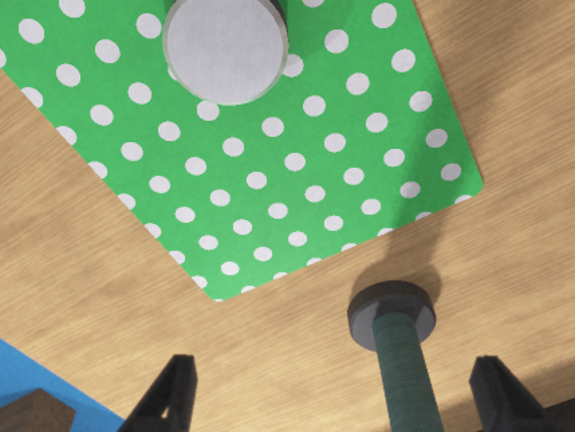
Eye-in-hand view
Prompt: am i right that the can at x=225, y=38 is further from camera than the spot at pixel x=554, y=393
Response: No

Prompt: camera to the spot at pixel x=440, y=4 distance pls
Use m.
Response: 0.368 m

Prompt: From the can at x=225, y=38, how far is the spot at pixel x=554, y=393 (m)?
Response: 0.591 m

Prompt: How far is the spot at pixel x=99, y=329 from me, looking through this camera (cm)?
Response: 56.4 cm

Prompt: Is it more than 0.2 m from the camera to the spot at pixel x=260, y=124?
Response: Yes

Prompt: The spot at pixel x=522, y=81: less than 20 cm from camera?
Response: No

